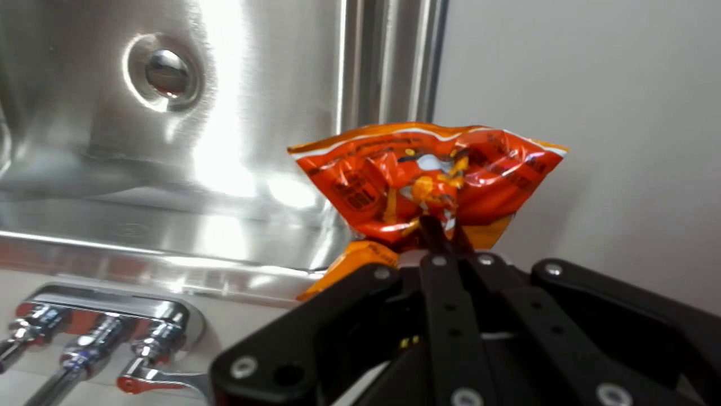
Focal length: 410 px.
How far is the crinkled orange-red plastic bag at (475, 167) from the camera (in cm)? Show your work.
True span ≈ 9.3 cm
Edges: (325, 196), (566, 151)
Span in the image = √((566 - 325)² + (196 - 151)²) = 245 px
Depth = focal length × true span / span in the image = 410 × 9.3 / 245 = 15.6 cm
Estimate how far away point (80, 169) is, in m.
0.41
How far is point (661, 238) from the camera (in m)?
0.26
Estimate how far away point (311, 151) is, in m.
0.16
